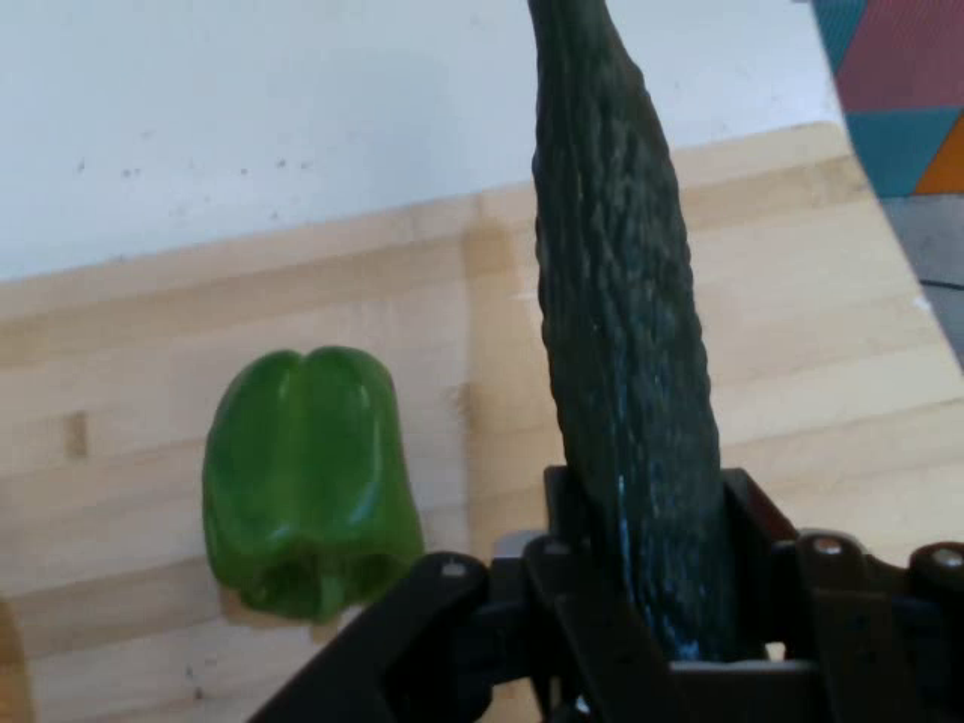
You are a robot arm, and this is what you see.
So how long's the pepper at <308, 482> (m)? My estimate is 0.090 m.
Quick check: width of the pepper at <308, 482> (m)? Best guess: 0.063 m.
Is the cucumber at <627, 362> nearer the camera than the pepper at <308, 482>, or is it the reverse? I'd say the cucumber.
